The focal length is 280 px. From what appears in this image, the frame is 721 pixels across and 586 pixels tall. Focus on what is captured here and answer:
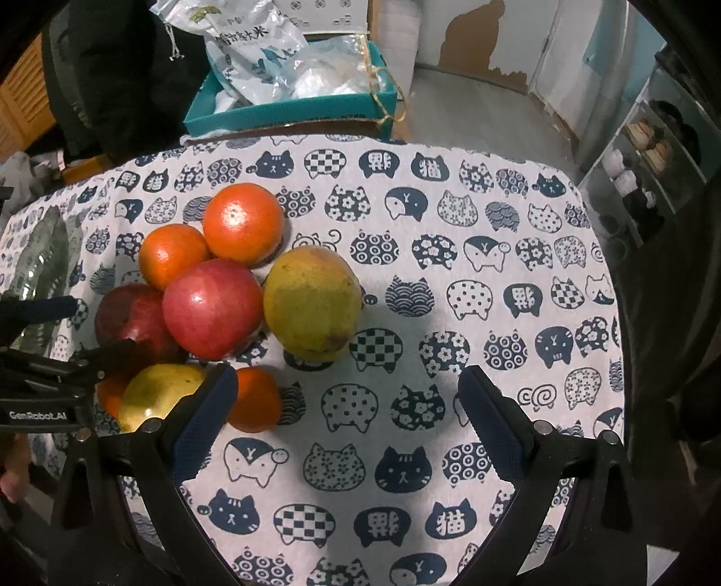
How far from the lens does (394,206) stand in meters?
0.244

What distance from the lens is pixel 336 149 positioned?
25.2 centimetres

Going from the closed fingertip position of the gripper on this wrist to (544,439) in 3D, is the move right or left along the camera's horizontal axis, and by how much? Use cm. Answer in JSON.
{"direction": "right", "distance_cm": 5.7}

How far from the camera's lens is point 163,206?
0.806 feet

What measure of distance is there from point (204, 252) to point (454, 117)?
3.694 feet

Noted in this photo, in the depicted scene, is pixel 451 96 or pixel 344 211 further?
pixel 451 96

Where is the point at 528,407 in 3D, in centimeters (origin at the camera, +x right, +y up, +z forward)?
(14.5, -9.3, 17.5)

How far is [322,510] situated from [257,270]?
0.195 meters

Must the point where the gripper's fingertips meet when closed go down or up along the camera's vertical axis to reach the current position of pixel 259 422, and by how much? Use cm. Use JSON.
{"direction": "down", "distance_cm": 4.5}

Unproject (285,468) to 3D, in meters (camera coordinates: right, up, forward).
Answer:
(-0.044, -0.122, 0.161)

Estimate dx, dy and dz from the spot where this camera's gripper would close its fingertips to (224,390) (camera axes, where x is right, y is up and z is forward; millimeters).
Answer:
(-50, -2, -32)

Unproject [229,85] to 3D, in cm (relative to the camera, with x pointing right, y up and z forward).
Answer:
(-21.9, 37.9, 37.4)

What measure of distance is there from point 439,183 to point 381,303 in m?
0.132

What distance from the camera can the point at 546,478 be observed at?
4.6 cm

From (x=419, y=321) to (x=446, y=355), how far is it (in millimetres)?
35

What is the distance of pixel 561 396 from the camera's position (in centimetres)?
17.1

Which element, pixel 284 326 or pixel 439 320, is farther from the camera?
pixel 439 320

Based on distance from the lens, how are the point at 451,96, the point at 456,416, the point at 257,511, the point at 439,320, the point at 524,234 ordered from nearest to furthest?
1. the point at 257,511
2. the point at 456,416
3. the point at 439,320
4. the point at 524,234
5. the point at 451,96

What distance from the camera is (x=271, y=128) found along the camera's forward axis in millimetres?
379

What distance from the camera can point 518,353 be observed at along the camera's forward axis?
19.5 cm

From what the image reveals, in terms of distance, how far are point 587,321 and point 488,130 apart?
1.046 meters

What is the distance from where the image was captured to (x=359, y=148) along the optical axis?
252 mm

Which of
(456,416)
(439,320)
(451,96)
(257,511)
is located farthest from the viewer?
(451,96)

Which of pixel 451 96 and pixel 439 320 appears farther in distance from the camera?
pixel 451 96

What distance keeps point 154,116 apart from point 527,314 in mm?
812

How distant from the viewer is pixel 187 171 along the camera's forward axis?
255 millimetres

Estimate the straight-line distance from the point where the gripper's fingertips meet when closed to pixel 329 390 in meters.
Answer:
0.074
